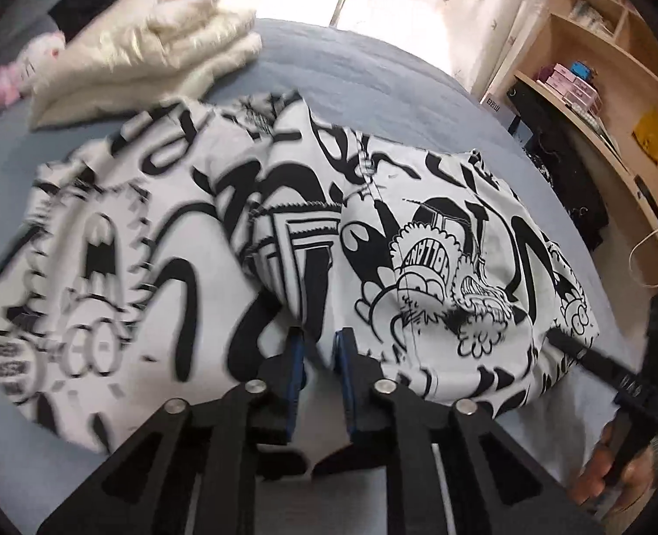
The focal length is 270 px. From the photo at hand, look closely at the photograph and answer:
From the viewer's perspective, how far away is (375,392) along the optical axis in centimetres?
7.5

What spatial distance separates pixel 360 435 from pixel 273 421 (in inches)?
0.96

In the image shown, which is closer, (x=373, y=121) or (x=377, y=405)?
(x=377, y=405)

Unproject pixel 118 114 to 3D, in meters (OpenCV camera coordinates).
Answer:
(-0.243, -0.177, 0.201)

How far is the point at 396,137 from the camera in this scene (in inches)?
13.90

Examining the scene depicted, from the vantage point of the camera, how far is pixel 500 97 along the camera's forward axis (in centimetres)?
112.1

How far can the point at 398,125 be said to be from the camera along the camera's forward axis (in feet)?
1.247

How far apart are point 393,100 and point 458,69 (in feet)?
3.948

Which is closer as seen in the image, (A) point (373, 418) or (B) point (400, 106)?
(A) point (373, 418)

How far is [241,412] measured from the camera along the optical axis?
0.064 meters

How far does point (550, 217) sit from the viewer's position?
459 millimetres

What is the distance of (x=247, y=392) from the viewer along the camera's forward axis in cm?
7.1

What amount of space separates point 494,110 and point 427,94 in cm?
108.3

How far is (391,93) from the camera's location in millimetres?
460

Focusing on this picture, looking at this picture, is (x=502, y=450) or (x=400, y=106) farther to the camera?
(x=400, y=106)

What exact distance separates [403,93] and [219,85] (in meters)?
0.394

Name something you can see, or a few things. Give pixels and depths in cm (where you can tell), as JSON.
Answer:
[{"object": "cream puffy jacket", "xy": [155, 43]}, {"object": "blue bed sheet", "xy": [351, 65], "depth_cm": 49.2}, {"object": "big printed garment", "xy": [416, 248]}]

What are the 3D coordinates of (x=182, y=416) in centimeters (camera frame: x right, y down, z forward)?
(-4.0, 4.1, 5.8)
